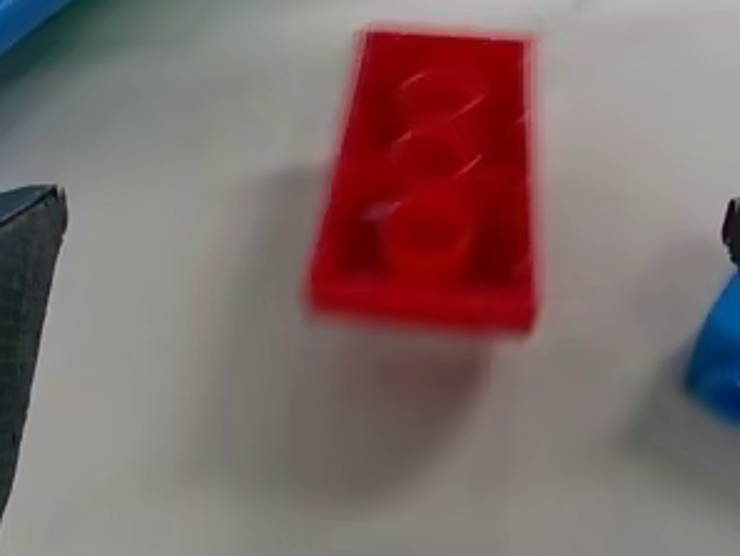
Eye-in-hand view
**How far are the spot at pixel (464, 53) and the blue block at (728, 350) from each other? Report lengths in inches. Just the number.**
2.7

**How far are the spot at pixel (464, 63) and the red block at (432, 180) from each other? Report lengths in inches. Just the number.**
1.2

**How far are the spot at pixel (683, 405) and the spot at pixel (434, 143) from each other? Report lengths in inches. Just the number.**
2.1

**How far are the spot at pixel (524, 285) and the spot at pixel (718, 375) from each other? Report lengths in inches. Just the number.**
1.2

